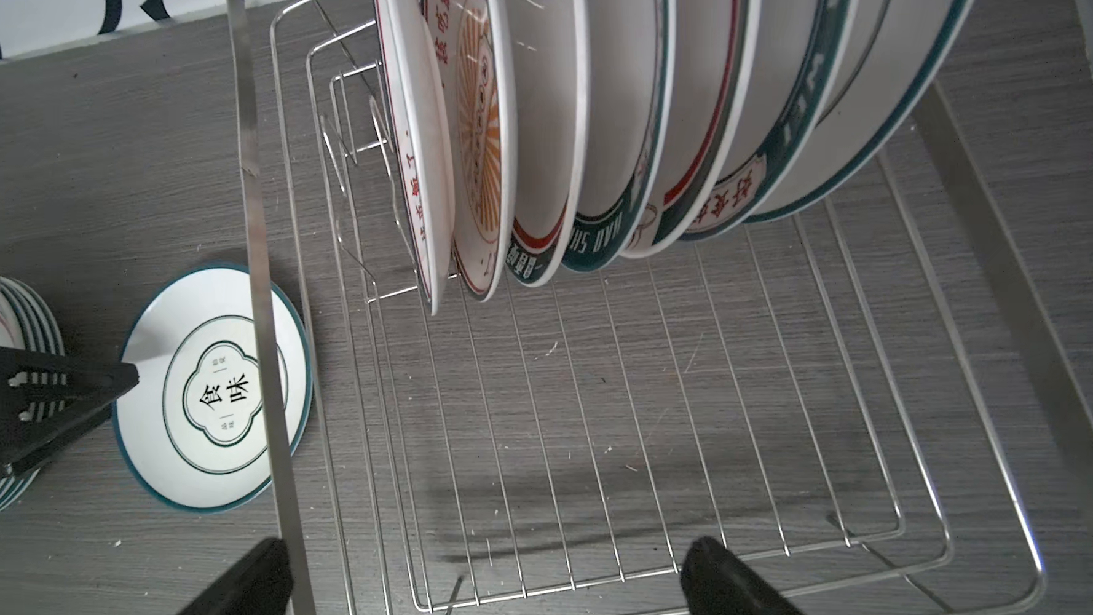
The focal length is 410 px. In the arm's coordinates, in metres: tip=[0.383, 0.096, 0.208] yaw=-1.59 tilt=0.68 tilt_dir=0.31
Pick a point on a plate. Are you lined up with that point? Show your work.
Plate: at (190, 429)
Where the gripper would land if lowered vertically: (556, 451)
Gap right in the picture: about -0.293 m
Gap up in the picture: about 0.010 m
Picture right, in the arm's axes = (cos(yaw), sin(yaw)) = (cos(-1.59), sin(-1.59)) = (-0.019, -1.000)
Picture up, in the arm's axes = (-sin(yaw), cos(yaw)) = (1.000, -0.019)
Move = gap right * picture right + gap up * picture up = -0.293 * (-0.019, -1.000) + 0.010 * (1.000, -0.019) = (0.016, 0.293) m
Target = tip + move = (0.383, 0.096) + (0.016, 0.293) = (0.399, 0.389) m
Length of the move = sqrt(0.016^2 + 0.293^2) = 0.293 m
Lined up (within 0.02 m)? 0.293 >= 0.02, so no
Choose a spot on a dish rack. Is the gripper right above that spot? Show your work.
Dish rack: at (633, 408)
Where the gripper would land if lowered vertically: (556, 451)
Gap right in the picture: about 0.051 m
Gap up in the picture: about 0.027 m
Picture right, in the arm's axes = (cos(yaw), sin(yaw)) = (cos(-1.59), sin(-1.59)) = (-0.019, -1.000)
Picture up, in the arm's axes = (-sin(yaw), cos(yaw)) = (1.000, -0.019)
Move = gap right * picture right + gap up * picture up = 0.051 * (-0.019, -1.000) + 0.027 * (1.000, -0.019) = (0.026, -0.052) m
Target = tip + move = (0.383, 0.096) + (0.026, -0.052) = (0.409, 0.044) m
Length of the move = sqrt(0.026^2 + (-0.052)^2) = 0.058 m
Lined up (within 0.02 m)? 0.058 >= 0.02, so no
